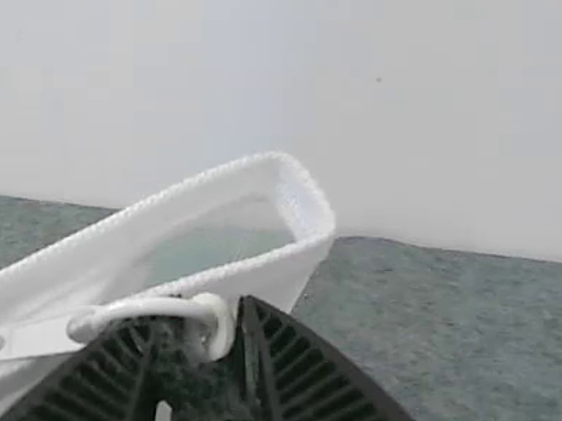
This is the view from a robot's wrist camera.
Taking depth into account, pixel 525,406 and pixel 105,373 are 0.30 meters apart.
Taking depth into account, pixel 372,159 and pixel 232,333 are 0.34 meters apart.
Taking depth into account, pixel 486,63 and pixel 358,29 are 0.08 meters apart.
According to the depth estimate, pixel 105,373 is 0.10 meters from the camera.
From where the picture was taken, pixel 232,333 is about 0.13 meters away.
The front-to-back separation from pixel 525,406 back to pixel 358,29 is 0.06 meters.
